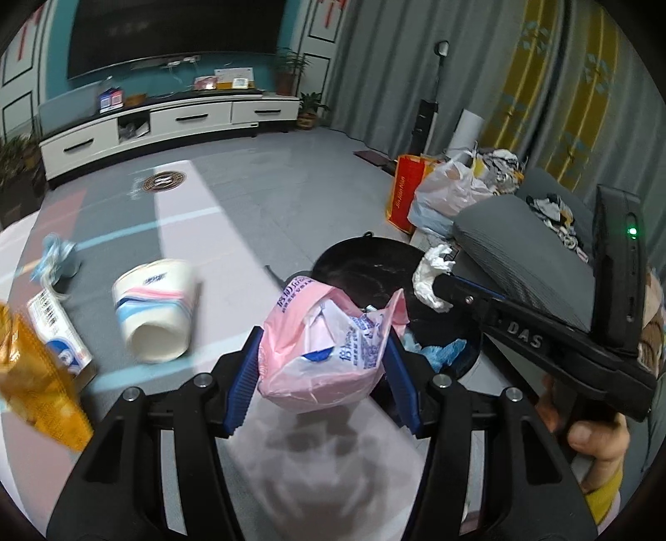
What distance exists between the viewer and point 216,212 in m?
0.34

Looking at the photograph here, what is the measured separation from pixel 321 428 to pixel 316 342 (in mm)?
114

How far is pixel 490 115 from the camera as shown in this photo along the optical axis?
123.4 cm

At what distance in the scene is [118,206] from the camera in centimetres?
30.4

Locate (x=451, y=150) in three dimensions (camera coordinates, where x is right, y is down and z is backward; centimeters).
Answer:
(84.9, -77.4, -140.7)

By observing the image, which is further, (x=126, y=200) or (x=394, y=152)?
(x=394, y=152)

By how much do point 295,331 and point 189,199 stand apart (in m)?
0.33

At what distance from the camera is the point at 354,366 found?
0.332 feet

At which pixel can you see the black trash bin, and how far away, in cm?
[358, 258], 35.8 cm

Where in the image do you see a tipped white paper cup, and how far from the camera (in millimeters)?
(156, 316), 159 millimeters

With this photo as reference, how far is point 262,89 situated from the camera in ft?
5.82

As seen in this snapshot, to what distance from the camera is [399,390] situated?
0.08 meters

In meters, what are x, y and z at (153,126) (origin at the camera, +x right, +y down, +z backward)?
(-1.116, -0.935, -1.224)

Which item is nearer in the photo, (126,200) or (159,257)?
(159,257)

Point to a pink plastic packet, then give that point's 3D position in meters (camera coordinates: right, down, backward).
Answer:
(329, 354), at (0.003, 0.036, -0.103)

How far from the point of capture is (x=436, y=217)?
92.1 cm

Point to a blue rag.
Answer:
(58, 258)

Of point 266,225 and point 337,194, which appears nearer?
point 266,225

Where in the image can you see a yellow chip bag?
[38, 383]

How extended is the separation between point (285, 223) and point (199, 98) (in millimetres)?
1203

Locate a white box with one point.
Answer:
(58, 333)

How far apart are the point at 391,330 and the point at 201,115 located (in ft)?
6.24

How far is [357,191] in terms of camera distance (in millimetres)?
1419
